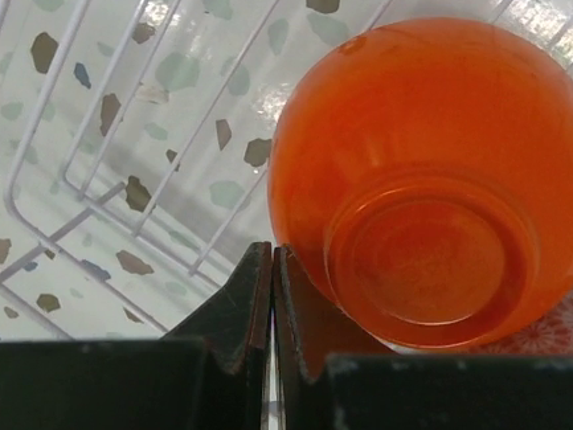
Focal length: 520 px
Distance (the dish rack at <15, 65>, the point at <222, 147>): 10.8 centimetres
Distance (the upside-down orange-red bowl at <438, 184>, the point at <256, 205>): 12.4 centimetres
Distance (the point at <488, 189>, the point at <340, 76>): 4.9 centimetres
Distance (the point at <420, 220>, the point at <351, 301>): 2.8 centimetres
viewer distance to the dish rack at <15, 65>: 23.8 centimetres
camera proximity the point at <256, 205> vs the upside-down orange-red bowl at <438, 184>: The upside-down orange-red bowl at <438, 184>
